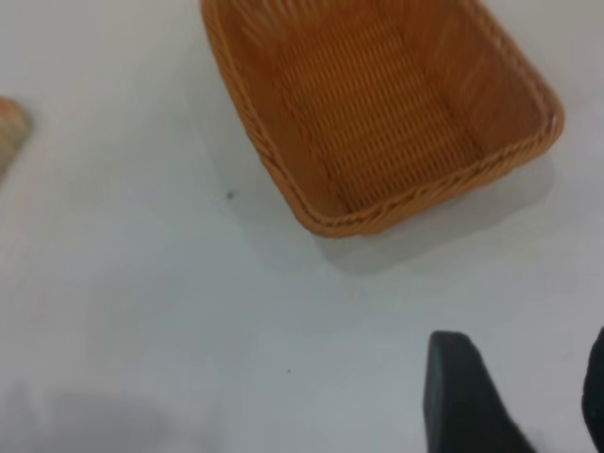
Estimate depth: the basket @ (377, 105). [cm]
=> about 50.9 centimeters
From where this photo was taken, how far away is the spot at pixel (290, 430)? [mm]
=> about 429 millimeters
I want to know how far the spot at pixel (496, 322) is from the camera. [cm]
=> about 42.6 centimeters
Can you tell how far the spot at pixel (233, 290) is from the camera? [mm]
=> about 481 millimeters
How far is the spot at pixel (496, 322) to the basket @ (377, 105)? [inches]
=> about 8.3 inches
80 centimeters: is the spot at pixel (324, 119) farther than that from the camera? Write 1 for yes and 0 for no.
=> 0
